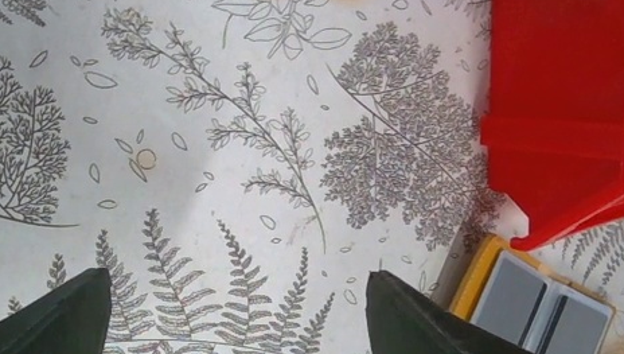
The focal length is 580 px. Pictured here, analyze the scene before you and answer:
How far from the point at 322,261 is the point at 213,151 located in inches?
2.86

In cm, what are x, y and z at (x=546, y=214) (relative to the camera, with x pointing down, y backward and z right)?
(1.8, -27.5, 10.6)

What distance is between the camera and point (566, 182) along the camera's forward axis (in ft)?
0.857

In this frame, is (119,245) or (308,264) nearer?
(119,245)

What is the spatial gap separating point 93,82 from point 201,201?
0.194 ft

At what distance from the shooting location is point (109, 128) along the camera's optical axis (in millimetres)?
197

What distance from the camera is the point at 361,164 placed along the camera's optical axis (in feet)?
0.856

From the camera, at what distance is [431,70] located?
0.276 meters

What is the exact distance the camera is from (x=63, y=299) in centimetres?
11.1

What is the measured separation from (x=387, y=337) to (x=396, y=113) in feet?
0.504

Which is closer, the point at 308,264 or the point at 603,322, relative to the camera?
the point at 308,264

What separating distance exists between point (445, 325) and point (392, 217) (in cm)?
17.1

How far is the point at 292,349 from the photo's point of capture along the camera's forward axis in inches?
9.98

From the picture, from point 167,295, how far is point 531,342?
0.218m

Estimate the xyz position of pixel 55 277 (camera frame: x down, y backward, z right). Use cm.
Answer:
(3.5, -19.2, -9.0)

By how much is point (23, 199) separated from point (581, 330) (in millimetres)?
316

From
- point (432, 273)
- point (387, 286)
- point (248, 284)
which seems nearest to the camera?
point (387, 286)

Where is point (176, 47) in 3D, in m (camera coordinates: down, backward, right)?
(-0.046, -0.207, -0.049)

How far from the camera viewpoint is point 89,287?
12.4cm

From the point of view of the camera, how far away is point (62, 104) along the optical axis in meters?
0.187

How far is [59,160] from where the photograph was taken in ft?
0.618

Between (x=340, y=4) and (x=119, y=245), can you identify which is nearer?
(x=119, y=245)

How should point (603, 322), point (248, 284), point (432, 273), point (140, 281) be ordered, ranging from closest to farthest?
point (140, 281), point (248, 284), point (432, 273), point (603, 322)
